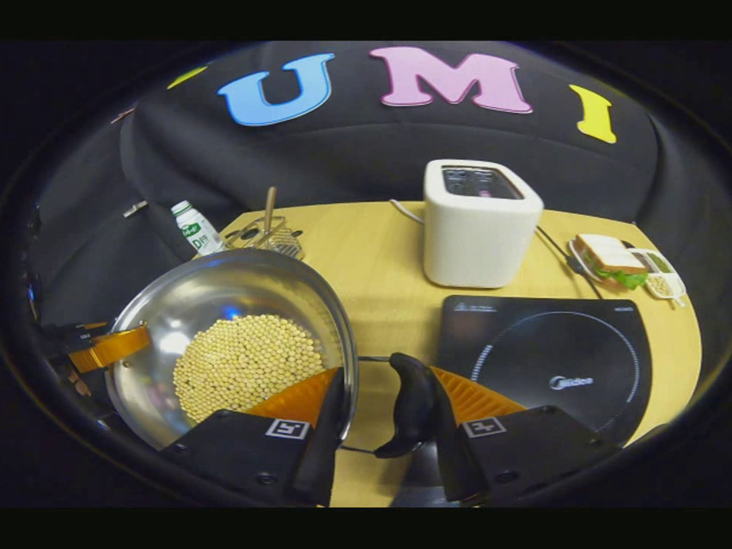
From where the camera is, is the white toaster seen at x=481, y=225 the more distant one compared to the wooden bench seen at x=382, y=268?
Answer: No
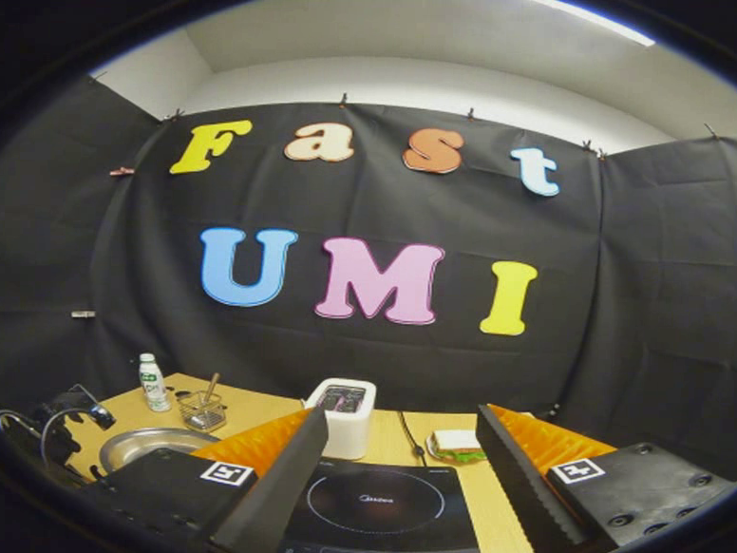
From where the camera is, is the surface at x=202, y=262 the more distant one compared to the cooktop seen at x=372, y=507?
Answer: Yes
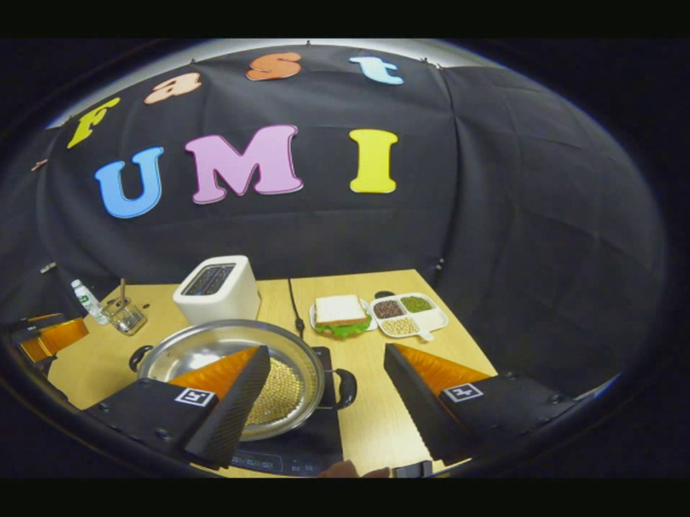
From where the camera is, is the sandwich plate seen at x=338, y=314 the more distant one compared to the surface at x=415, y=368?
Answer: Yes
